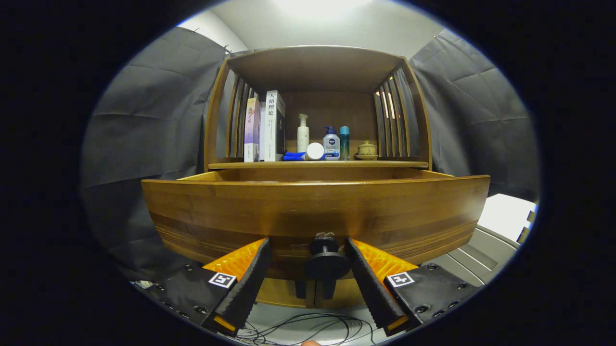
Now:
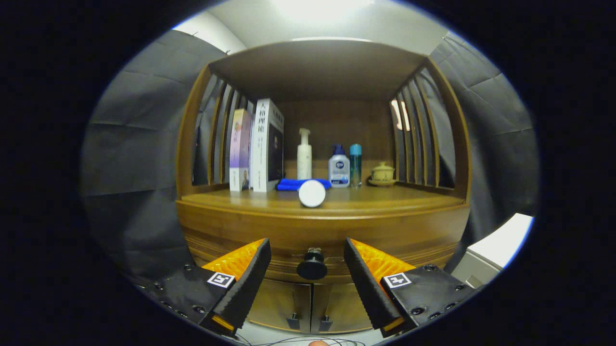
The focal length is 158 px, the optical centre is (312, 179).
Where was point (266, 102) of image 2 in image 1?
[274, 92]
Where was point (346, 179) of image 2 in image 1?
[337, 153]
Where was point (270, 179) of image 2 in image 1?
[277, 152]
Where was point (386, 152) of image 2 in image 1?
[370, 133]
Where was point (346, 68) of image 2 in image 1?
[338, 67]
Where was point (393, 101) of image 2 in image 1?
[376, 92]
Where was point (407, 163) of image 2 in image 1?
[387, 142]
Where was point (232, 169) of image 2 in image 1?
[246, 144]
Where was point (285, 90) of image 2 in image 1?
[288, 83]
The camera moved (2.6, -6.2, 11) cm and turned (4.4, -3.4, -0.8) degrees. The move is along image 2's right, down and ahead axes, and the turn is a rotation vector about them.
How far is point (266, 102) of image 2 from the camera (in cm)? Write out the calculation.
Same point in image 1: (274, 92)
Lens distortion: too large to triangulate
Estimated depth ≈ 34.2 cm
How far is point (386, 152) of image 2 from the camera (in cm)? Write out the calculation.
Same point in image 1: (370, 133)
Lens distortion: too large to triangulate
Estimated depth ≈ 51.6 cm
